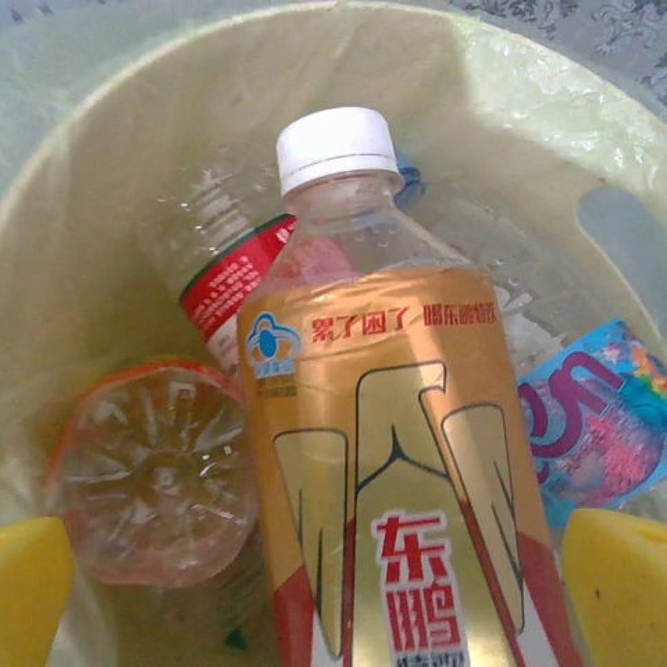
**Question:** If the photo were rotated 90 degrees counterclockwise, would the white-capped bottle at <380, 417> appear below or above the blue-labelled bottle at <607, 410>?
**Answer:** below

**Question:** In the image, which direction should the blue-labelled bottle at <607, 410> be nudged to increase its distance from the white-capped bottle at <380, 417>, right or left?
**Answer:** right

**Question:** Lowering the maximum range of a depth filter until one of the red-labelled bottle at <235, 278> or the white-capped bottle at <380, 417> is dropped, which goes first?
**Answer:** the red-labelled bottle

**Question:** Rotate this image 180 degrees: would the red-labelled bottle at <235, 278> then appear lower than the white-capped bottle at <380, 417>?
**Answer:** yes

